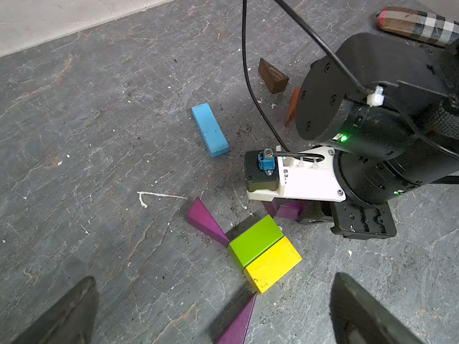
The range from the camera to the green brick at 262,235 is 30 cm.
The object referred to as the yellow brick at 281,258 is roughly 6 cm long.
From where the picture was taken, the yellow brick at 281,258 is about 29 cm away.
